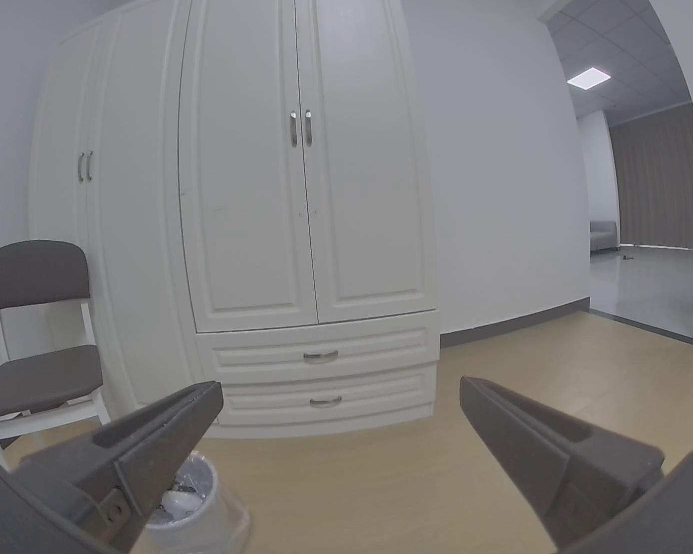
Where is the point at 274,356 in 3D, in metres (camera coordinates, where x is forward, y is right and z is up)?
(0.787, -0.226, -0.254)

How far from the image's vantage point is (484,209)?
1.359 metres

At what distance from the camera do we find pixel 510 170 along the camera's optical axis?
1333 millimetres

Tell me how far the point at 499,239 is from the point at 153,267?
169.6 centimetres

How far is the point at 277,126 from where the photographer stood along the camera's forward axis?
687 millimetres

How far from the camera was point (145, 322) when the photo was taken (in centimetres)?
73.1

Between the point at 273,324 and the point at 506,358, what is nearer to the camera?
the point at 273,324

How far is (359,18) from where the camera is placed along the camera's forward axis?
0.640m

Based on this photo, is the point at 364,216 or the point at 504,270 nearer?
the point at 364,216

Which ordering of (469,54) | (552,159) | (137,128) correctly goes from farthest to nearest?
(552,159)
(469,54)
(137,128)

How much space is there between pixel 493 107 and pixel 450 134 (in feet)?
1.261

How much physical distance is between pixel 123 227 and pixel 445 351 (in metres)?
1.644

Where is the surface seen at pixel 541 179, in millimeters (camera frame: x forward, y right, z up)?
(1371, 1268, 604)

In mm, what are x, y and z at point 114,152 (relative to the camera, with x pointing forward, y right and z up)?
(617, -784, 405)

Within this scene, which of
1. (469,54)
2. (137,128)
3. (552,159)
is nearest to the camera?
(137,128)

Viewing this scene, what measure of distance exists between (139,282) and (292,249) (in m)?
0.532

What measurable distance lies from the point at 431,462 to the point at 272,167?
3.407 ft

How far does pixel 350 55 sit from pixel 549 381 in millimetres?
1544

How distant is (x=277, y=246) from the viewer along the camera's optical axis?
75.0 centimetres

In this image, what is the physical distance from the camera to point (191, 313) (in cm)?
74.7

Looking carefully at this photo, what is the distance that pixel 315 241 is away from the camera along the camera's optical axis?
0.762m

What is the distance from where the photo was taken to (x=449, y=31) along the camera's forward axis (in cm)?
112.8

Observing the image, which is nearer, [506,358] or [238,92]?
[238,92]
